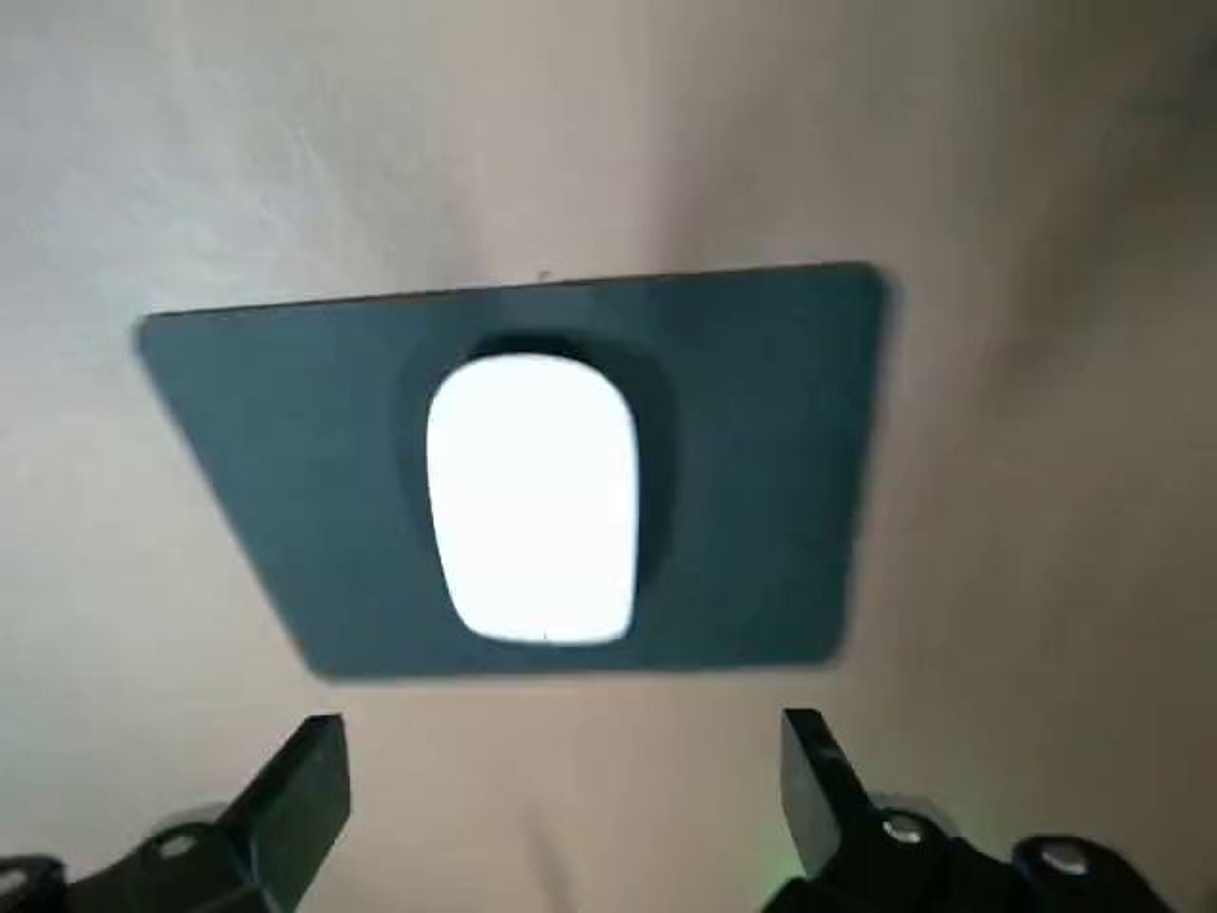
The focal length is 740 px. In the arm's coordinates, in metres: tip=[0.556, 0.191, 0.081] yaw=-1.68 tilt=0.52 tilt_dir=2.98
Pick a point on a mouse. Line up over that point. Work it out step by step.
Mouse: at (529, 432)
Where the gripper would land: (586, 523)
Gap right in the picture ≈ -0.013 m
Gap up in the picture ≈ 0.031 m
Picture right, in the arm's axes = (cos(yaw), sin(yaw)) = (cos(-1.68), sin(-1.68)) = (-0.109, -0.994)
Picture up, in the arm's axes = (-sin(yaw), cos(yaw)) = (0.994, -0.109)
Move = gap right × picture right + gap up × picture up = -0.013 × (-0.109, -0.994) + 0.031 × (0.994, -0.109) = (0.032, 0.010) m
Target = tip + move = (0.556, 0.191) + (0.032, 0.010) = (0.588, 0.201) m
Length of the move = √(0.032² + 0.010²) = 0.034 m
Lined up already (within 0.02 m)? 0.034 ≥ 0.02, so no
